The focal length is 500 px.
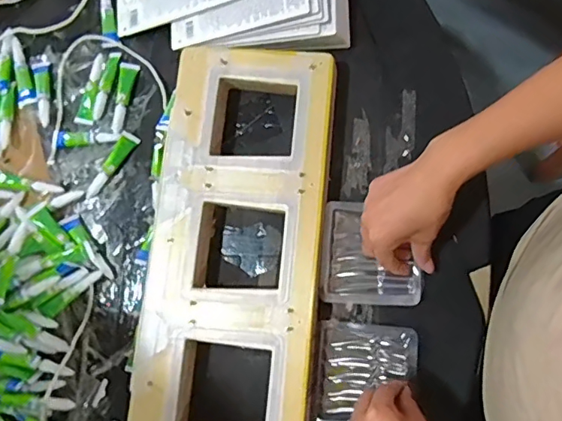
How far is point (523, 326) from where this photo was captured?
0.393 meters

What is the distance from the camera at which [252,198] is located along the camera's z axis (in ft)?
1.724

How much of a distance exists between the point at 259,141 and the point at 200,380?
258 millimetres

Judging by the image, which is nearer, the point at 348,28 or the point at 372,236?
the point at 372,236

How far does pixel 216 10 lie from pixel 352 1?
15.6cm

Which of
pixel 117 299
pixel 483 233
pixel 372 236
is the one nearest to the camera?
pixel 372 236

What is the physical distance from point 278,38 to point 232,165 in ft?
0.483

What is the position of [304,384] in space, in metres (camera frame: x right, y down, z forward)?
(0.026, 0.168, 0.501)

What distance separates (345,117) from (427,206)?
174 mm

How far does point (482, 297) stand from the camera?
510 millimetres

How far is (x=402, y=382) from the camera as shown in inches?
18.98

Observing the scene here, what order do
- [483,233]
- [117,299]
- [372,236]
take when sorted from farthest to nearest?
[117,299]
[483,233]
[372,236]

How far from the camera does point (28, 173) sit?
602 mm

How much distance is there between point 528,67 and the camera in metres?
1.293

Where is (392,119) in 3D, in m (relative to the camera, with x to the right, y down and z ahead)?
(0.127, -0.103, 0.544)

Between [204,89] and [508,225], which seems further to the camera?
[508,225]

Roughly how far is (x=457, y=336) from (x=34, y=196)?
478 mm

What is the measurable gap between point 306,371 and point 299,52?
0.332 meters

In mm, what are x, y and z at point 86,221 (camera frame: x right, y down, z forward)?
(-205, 9, 586)

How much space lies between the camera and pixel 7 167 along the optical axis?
607mm

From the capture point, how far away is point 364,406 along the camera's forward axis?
1.379ft

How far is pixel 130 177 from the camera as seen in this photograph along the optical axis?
0.592 meters
